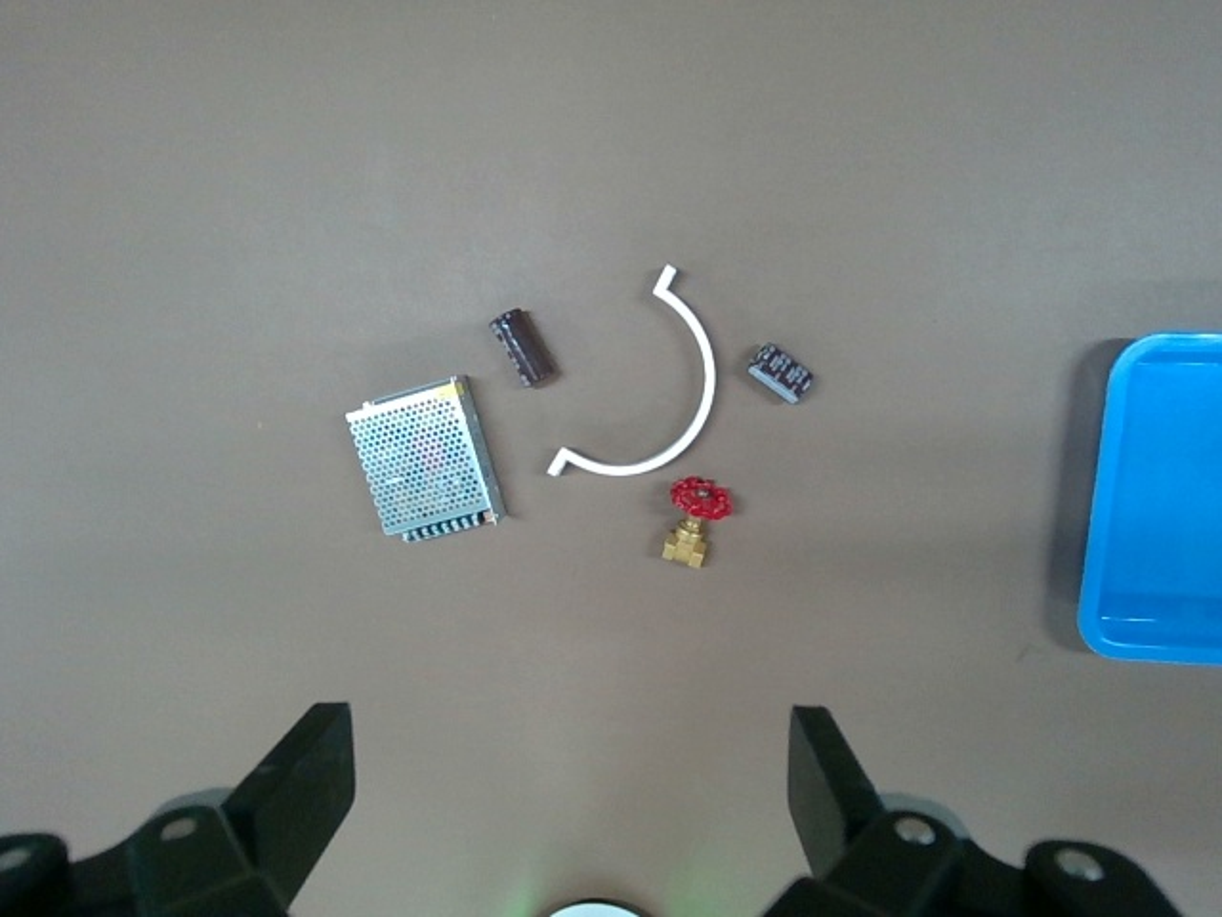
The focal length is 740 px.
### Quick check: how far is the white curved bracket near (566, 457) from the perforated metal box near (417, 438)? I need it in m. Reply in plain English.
The white curved bracket near (566, 457) and the perforated metal box near (417, 438) are 0.125 metres apart.

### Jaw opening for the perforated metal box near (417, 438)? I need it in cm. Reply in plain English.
Measured across, the perforated metal box near (417, 438) comes to 10.6 centimetres.

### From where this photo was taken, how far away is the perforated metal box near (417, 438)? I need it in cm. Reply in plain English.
Relative to the camera, the perforated metal box near (417, 438) sits at a depth of 61.8 centimetres.

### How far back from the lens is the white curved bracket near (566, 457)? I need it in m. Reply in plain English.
The camera sees the white curved bracket near (566, 457) at a depth of 0.624 metres.

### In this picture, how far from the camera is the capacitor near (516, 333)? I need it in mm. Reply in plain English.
In this image, the depth of the capacitor near (516, 333) is roughly 611 millimetres.

